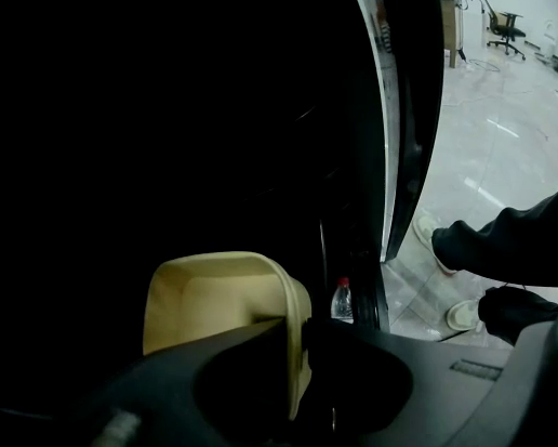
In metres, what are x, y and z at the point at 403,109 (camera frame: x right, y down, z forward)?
(0.108, -0.106, 0.107)

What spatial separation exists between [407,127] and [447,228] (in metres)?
0.554

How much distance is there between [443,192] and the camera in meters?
0.542

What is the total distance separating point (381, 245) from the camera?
0.385 metres

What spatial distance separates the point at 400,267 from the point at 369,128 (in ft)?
2.126

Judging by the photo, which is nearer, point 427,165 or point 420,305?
point 427,165

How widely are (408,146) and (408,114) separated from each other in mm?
42

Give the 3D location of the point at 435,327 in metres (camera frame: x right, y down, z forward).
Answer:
(0.586, 0.385, 0.377)

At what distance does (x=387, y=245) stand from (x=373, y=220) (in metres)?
0.233

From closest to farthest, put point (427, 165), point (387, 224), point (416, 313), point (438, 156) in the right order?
point (427, 165) → point (387, 224) → point (416, 313) → point (438, 156)

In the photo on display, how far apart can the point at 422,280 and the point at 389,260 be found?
15.9cm

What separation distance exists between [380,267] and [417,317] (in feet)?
0.842

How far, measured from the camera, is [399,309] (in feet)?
1.580

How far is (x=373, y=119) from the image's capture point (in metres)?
0.115

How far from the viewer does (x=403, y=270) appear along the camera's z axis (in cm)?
53.2

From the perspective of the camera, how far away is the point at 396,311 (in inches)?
19.07

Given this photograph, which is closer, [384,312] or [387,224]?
[387,224]

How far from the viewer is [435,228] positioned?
0.516 meters

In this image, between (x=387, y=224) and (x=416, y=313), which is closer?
(x=387, y=224)

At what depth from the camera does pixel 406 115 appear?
11.1 cm

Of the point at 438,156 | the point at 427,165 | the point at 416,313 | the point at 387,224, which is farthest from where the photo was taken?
the point at 438,156

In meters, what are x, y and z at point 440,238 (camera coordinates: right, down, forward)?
(0.567, 0.040, 0.414)

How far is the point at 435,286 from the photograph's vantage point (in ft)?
1.440
